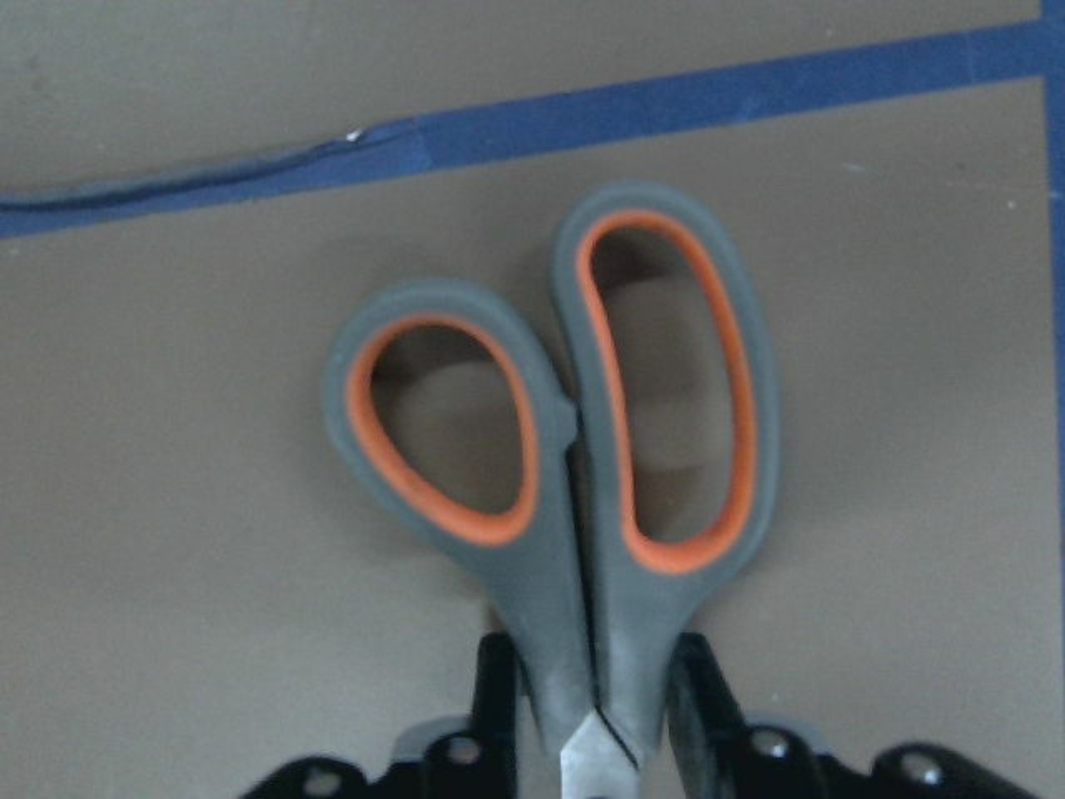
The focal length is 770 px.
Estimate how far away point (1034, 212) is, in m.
0.143
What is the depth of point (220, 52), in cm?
13.1
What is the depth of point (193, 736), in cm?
15.0
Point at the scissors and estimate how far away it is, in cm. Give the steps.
Location: (596, 653)
Edge pixels: (468, 570), (773, 371)
Size in pixels = sqrt((773 - 468)**2 + (570 - 371)**2) = 364 px
Physical size ~ 6.7 cm
Distance = focal length * physical size / size in pixels = 770 * 6.7 / 364 = 14.2 cm
